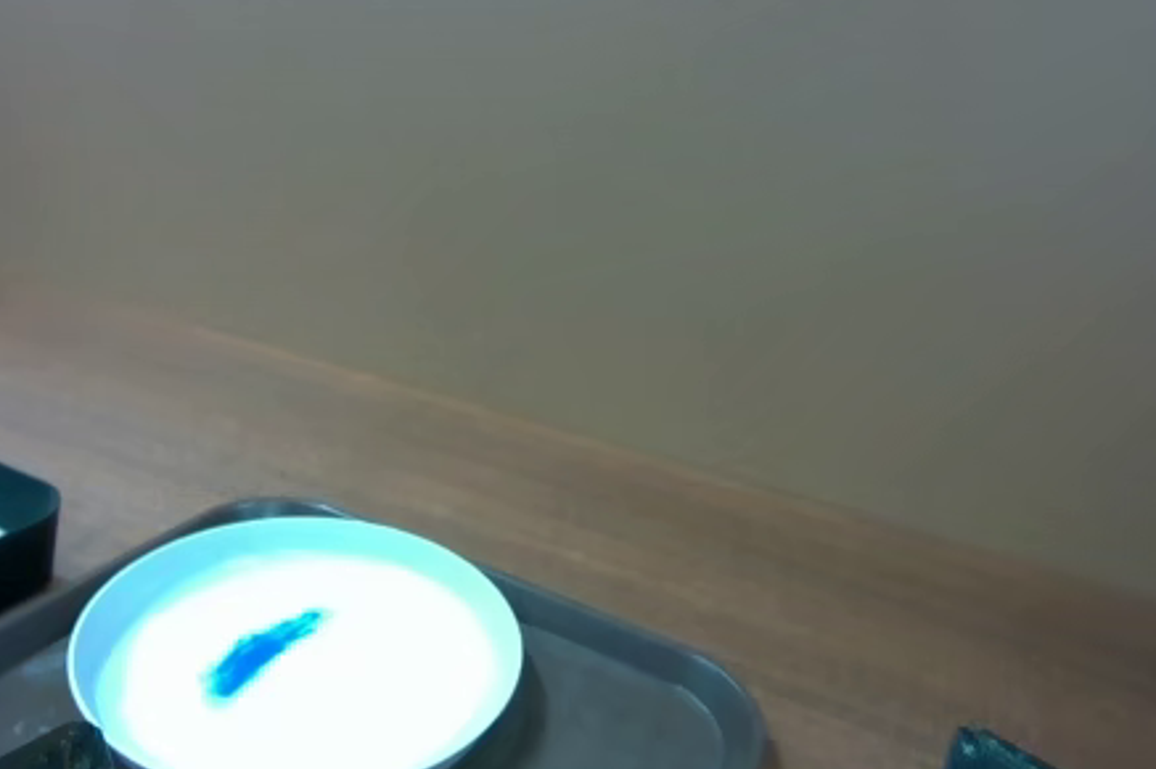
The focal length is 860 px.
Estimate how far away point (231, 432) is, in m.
0.578
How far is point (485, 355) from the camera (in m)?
0.661
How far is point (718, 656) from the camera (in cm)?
43.0
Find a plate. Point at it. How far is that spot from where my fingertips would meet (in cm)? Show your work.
Where the fingertips would meet: at (524, 766), depth ≈ 9.5 cm
Plate: at (297, 651), depth ≈ 38.2 cm
Forward = object depth - fingertip depth = 38.2 - 9.5 = 28.7 cm
Right of the fingertips ≈ -10.2 cm
Down from the fingertips ≈ 5.4 cm
Straight-line distance = √(forward² + right² + down²) = √(28.7² + (-10.2)² + 5.4²) = 30.9 cm
